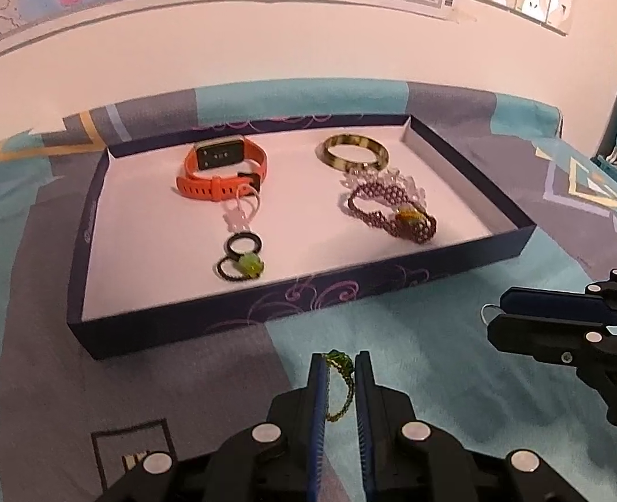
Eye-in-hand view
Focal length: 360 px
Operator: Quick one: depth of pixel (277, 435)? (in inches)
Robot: The camera is 3.0 inches from pixel (277, 435).
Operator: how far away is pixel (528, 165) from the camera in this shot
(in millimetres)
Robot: That's 363 millimetres.
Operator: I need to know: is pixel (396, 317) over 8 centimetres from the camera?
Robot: Yes
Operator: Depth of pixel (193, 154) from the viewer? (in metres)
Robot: It's roughly 0.269 metres from the lens.
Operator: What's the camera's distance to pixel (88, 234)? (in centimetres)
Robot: That's 19.3 centimetres.
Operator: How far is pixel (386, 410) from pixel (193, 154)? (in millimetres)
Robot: About 248 millimetres, straight-line.
